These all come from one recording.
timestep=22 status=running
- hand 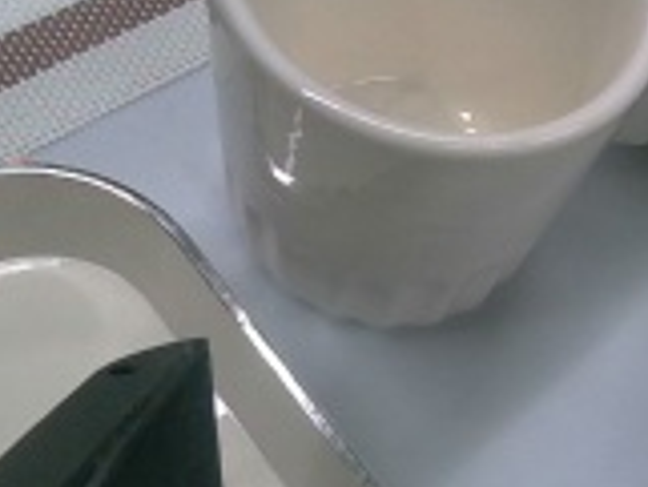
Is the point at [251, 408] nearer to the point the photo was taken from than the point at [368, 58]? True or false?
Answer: true
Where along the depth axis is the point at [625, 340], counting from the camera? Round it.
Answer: 17 centimetres
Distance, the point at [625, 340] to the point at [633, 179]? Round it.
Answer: 4 centimetres
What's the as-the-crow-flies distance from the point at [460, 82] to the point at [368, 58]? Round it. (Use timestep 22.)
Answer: 2 centimetres
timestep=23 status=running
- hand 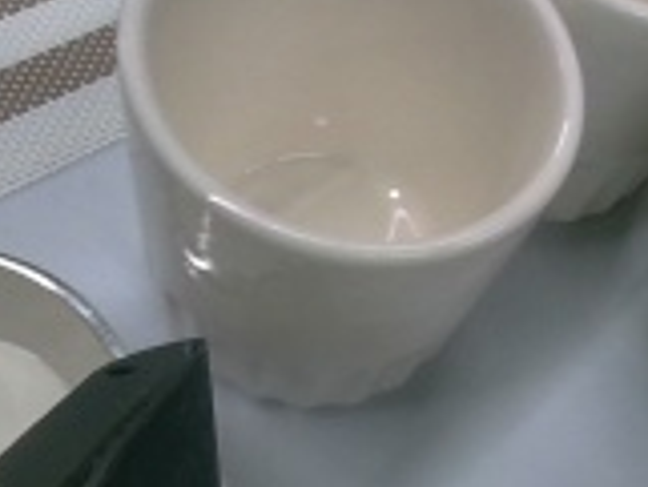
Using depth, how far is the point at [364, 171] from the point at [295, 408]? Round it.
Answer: 5 centimetres
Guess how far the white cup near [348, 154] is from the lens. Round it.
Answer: 18 centimetres
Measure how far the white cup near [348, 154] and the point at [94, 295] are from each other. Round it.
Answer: 6 centimetres
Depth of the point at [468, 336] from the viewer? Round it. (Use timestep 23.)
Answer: 18 centimetres
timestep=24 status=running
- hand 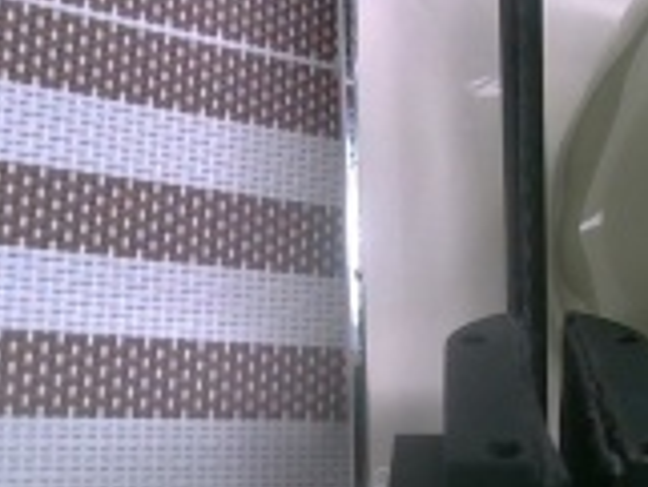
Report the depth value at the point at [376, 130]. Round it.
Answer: 15 centimetres
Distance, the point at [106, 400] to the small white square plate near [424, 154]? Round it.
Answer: 6 centimetres
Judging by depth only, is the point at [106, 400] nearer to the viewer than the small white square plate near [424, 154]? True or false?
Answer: true
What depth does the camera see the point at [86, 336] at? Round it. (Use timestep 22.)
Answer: 16 centimetres
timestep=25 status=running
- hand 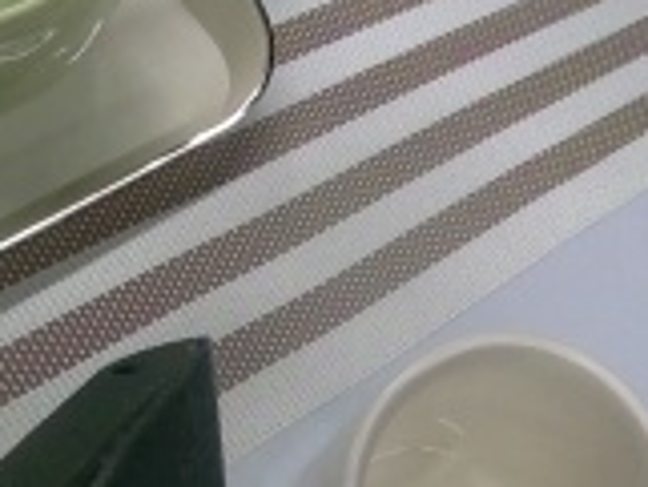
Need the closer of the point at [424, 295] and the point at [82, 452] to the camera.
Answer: the point at [82, 452]
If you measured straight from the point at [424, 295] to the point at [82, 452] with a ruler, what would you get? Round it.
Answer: 16 centimetres
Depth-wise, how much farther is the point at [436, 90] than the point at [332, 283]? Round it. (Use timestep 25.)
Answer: 3 centimetres
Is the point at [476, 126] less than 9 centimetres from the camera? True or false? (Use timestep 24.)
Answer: false
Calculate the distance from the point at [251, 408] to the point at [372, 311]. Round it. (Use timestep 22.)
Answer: 3 centimetres
